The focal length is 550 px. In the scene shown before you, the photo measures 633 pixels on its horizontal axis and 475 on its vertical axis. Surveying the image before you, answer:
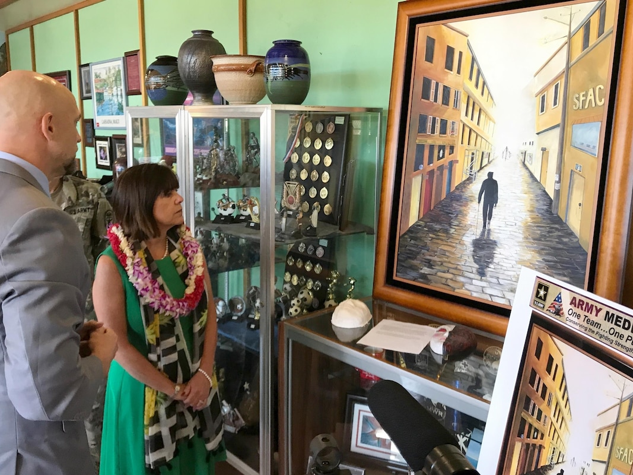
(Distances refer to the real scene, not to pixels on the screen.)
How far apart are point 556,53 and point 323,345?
105 cm

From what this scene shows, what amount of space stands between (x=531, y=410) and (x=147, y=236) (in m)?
1.24

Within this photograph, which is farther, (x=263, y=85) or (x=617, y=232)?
(x=263, y=85)

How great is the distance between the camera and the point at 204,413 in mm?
1866

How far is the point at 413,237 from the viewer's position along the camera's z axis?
1789mm

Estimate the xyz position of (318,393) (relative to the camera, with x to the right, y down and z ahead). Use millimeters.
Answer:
(8, 546, 1905)

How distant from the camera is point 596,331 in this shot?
31.3 inches

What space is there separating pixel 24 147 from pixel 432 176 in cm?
116

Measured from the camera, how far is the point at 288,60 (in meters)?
1.93

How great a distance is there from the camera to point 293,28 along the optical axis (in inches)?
92.5

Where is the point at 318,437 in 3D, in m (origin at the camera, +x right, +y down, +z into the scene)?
(0.01, 0.69, 1.87)

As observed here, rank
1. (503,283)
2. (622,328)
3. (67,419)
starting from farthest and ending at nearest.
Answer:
1. (503,283)
2. (67,419)
3. (622,328)

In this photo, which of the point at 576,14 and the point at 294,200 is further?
the point at 294,200

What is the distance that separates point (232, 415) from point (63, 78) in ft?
10.5

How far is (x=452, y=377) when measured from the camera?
140 centimetres

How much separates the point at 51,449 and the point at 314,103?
1667 millimetres

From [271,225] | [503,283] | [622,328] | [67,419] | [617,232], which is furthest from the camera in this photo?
[271,225]

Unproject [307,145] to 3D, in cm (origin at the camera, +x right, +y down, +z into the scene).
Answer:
(-3, -34, 200)

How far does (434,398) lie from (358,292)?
0.86m

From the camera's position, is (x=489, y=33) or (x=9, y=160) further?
(x=489, y=33)

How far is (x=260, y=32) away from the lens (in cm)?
252

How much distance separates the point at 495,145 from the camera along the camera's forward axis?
5.21 ft

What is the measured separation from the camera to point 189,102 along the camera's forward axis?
278 centimetres
